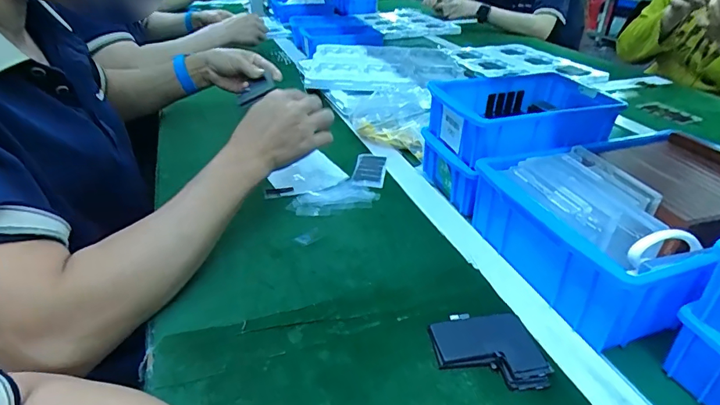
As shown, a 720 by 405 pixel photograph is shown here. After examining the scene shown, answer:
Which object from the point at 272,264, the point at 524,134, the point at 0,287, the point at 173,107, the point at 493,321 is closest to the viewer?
the point at 0,287

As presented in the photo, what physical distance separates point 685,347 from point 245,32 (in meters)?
1.045

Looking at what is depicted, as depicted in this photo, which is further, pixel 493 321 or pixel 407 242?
pixel 407 242

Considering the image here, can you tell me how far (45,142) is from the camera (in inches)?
16.48

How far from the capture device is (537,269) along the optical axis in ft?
1.341

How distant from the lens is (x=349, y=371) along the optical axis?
0.333 m

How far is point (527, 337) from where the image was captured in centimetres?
35.0

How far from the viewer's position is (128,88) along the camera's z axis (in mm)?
765

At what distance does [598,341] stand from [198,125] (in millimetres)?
726

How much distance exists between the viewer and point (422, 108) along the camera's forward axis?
664mm

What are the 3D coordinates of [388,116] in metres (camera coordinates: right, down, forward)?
(0.043, -0.132, 0.675)

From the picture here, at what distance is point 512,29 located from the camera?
1.573 m

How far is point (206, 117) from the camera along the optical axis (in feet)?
2.636

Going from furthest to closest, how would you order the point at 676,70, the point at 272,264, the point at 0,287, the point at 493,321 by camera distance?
the point at 676,70 → the point at 272,264 → the point at 493,321 → the point at 0,287

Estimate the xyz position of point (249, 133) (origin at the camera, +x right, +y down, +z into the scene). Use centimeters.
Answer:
(-11.4, -7.1, 45.5)

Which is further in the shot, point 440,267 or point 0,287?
point 440,267

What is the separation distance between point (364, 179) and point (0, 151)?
0.381 meters

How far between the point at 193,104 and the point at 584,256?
0.672 m

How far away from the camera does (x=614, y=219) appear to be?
38.9 centimetres

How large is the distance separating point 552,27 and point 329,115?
1.370m

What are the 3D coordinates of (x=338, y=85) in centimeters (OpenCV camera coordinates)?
(-4.3, -23.0, 87.0)

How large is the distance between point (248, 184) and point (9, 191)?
0.594 ft

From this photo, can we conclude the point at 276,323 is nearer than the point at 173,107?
Yes
